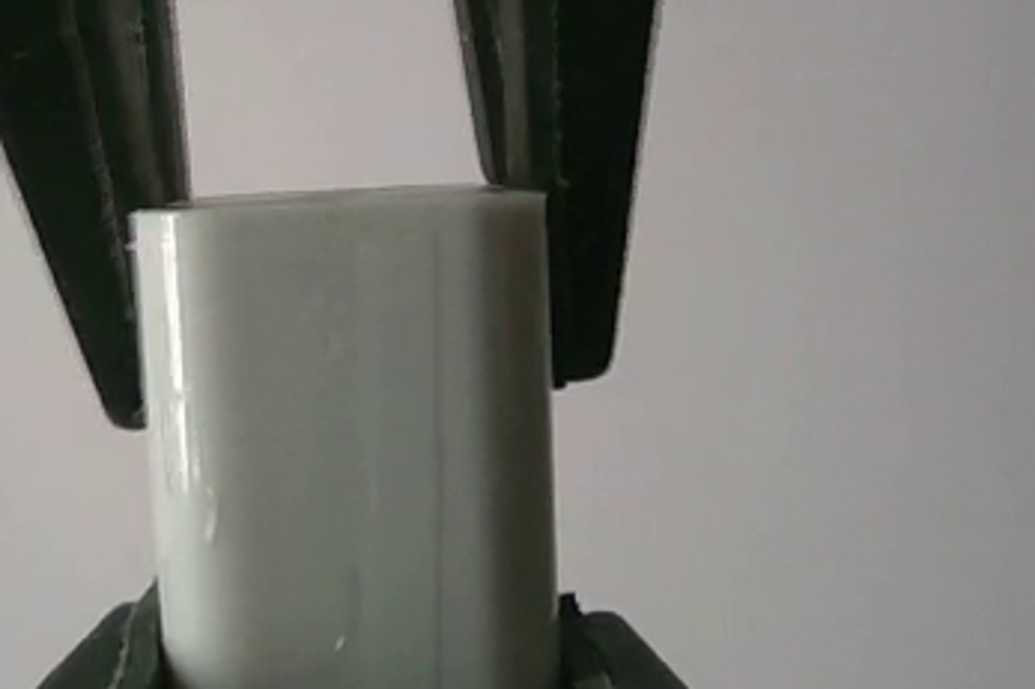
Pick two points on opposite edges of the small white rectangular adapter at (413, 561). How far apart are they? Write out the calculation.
Physical span ≈ 2.8 cm
Opposite edges: (159, 576), (553, 554)
Span in the image = sqrt((553 - 159)^2 + (576 - 554)^2) = 395 px
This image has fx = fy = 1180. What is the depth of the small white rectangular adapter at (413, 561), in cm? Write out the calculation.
Distance = focal length * physical span / span in the image = 1180 * 2.8 / 395 = 8.4 cm
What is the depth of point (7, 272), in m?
0.819
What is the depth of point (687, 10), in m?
0.624
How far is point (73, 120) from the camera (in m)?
0.089
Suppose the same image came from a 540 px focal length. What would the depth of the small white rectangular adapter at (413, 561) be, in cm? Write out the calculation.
Distance = focal length * physical span / span in the image = 540 * 2.8 / 395 = 3.8 cm
